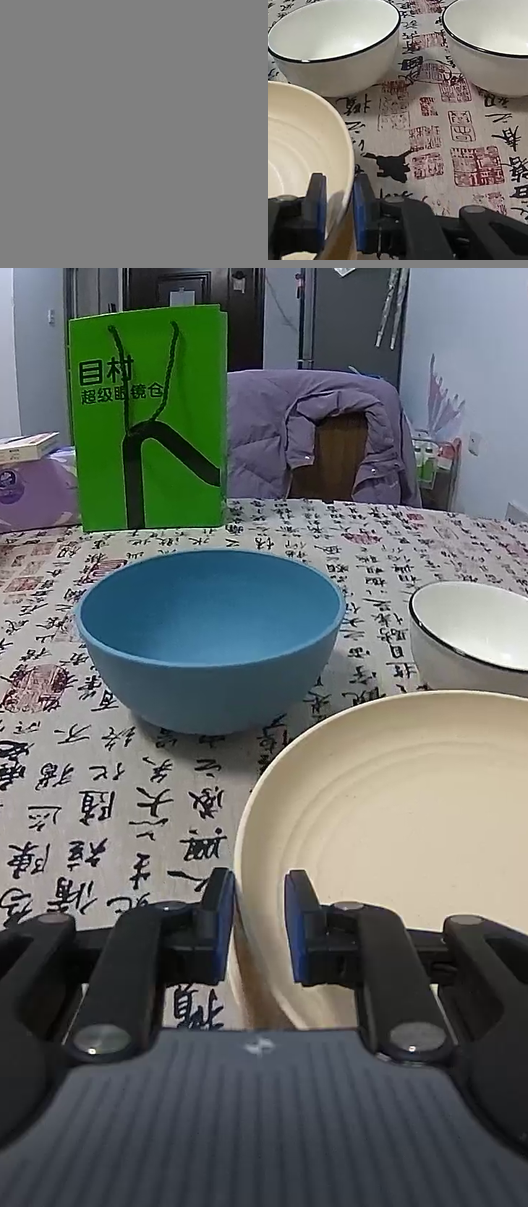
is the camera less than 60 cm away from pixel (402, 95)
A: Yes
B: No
A
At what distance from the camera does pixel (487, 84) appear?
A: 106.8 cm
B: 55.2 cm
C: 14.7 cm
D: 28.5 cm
D
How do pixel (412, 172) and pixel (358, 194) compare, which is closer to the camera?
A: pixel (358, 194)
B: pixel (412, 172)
A
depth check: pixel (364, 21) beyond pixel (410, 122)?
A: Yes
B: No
A
